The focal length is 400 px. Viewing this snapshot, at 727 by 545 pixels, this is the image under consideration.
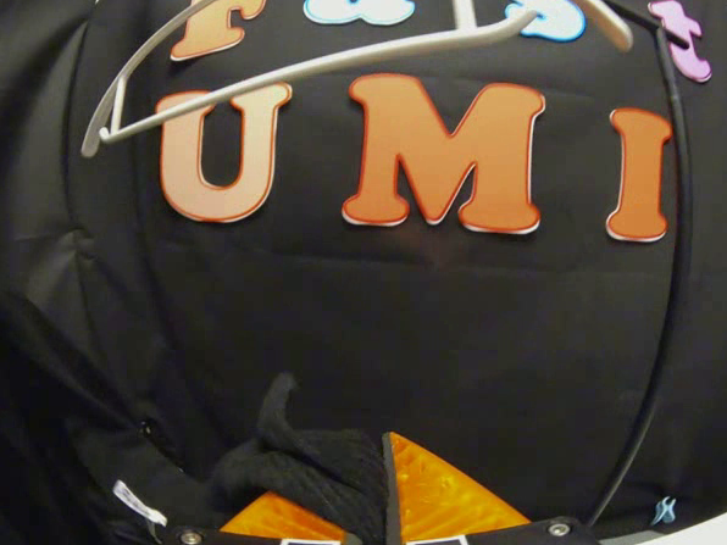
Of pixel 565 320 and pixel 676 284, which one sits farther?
pixel 565 320

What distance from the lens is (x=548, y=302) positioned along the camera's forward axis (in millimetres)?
699

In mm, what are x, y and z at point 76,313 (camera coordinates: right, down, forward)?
(-696, 126, 757)

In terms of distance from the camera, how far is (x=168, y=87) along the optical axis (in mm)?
693

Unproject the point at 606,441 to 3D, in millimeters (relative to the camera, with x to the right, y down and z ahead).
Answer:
(601, 489, 748)

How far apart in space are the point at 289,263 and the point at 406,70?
19.03 inches

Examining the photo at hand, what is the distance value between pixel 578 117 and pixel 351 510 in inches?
31.71

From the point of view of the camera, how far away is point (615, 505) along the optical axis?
0.814m

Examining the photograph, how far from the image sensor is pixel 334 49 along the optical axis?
659 mm

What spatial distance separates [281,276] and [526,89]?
63.4cm

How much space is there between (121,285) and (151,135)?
40.3 centimetres

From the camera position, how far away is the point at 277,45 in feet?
2.184

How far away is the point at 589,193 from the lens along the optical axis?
0.654 m

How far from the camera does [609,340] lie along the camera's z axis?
0.699 m

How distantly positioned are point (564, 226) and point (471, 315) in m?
0.265

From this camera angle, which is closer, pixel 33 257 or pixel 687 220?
pixel 687 220

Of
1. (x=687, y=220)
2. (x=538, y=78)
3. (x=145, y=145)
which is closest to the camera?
(x=687, y=220)

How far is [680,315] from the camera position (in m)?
0.303

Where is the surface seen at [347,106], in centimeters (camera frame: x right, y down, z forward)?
(-3.1, -35.4, 67.4)

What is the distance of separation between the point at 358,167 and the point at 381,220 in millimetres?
118

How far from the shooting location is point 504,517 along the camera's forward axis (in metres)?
0.079

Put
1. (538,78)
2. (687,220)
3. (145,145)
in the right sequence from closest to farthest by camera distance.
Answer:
(687,220) → (538,78) → (145,145)

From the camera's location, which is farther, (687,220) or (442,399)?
(442,399)
